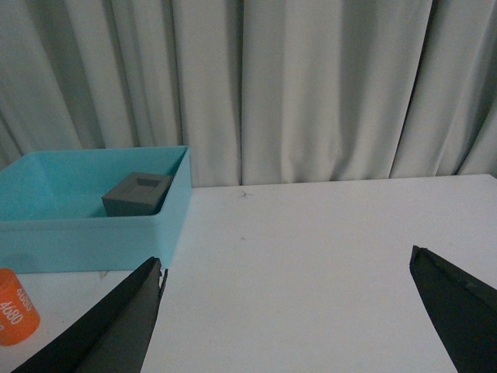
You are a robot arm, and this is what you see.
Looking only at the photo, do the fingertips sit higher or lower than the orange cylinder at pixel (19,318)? Higher
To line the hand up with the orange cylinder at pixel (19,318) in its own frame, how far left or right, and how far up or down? Left 27.1 centimeters, down 23.2 centimeters
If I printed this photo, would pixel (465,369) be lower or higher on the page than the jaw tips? Lower
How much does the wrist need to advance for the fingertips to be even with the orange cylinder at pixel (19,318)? 15.3 centimeters
